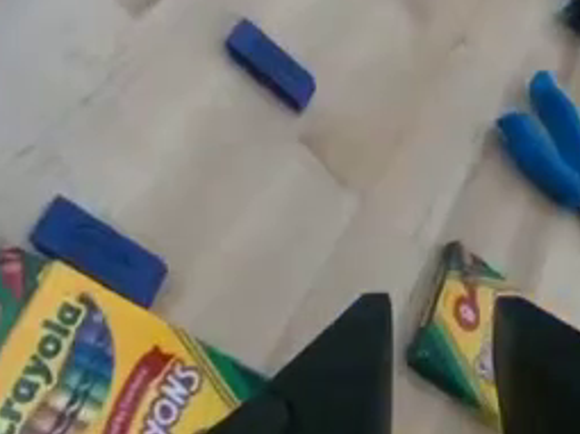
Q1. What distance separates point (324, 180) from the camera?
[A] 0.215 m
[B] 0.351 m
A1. [B] 0.351 m

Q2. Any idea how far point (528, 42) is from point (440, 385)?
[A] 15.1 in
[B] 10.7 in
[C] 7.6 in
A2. [B] 10.7 in

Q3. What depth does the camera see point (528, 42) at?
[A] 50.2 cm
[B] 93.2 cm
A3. [A] 50.2 cm

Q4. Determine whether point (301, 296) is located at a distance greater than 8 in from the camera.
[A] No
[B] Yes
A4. [B] Yes

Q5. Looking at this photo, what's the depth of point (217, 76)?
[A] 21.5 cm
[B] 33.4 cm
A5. [B] 33.4 cm

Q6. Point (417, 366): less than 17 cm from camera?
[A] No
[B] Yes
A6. [A] No

